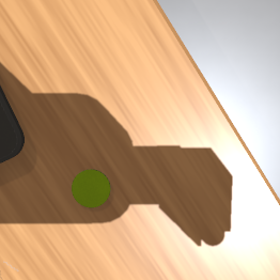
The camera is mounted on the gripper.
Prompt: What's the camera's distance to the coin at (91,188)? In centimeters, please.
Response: 22.6

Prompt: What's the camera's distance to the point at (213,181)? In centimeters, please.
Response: 22.6

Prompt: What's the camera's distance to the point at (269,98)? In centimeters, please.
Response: 85.7

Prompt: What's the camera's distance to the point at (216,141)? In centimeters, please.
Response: 22.5

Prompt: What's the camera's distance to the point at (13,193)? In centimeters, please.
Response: 22.8

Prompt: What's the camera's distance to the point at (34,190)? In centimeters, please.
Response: 22.8

